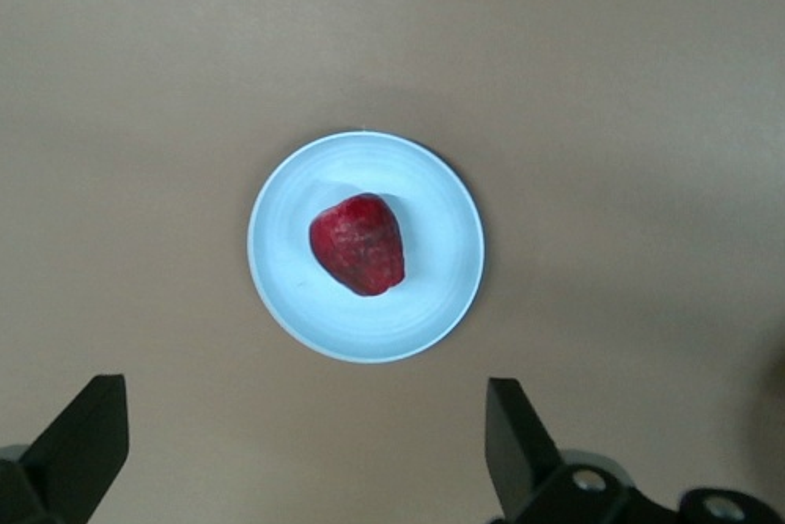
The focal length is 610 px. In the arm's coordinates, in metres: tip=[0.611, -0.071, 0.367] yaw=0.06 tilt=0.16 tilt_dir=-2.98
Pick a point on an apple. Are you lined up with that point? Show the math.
Apple: pixel (359, 243)
Where the gripper would land: (396, 218)
Error right in the picture: about -0.026 m
Error up in the picture: about -0.015 m
Picture right, in the arm's axes = (cos(yaw), sin(yaw)) = (cos(0.06), sin(0.06)) = (0.998, 0.060)
Picture up, in the arm's axes = (-sin(yaw), cos(yaw)) = (-0.060, 0.998)
Move = error right * picture right + error up * picture up = -0.026 * (0.998, 0.060) + (-0.015) * (-0.060, 0.998) = (-0.025, -0.017) m
Goal = tip + move = (0.611, -0.071) + (-0.025, -0.017) = (0.586, -0.088) m
Length of the move = sqrt((-0.025)^2 + (-0.017)^2) = 0.030 m
Lined up (within 0.02 m)? 0.030 >= 0.02, so no
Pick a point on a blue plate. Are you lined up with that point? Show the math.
Blue plate: pixel (293, 302)
Where the gripper would land: (396, 218)
Error right in the picture: about -0.094 m
Error up in the picture: about -0.082 m
Picture right, in the arm's axes = (cos(yaw), sin(yaw)) = (cos(0.06), sin(0.06)) = (0.998, 0.060)
Picture up, in the arm's axes = (-sin(yaw), cos(yaw)) = (-0.060, 0.998)
Move = error right * picture right + error up * picture up = -0.094 * (0.998, 0.060) + (-0.082) * (-0.060, 0.998) = (-0.089, -0.087) m
Goal = tip + move = (0.611, -0.071) + (-0.089, -0.087) = (0.522, -0.158) m
Length of the move = sqrt((-0.089)^2 + (-0.087)^2) = 0.124 m
Lined up (within 0.02 m)? 0.124 >= 0.02, so no
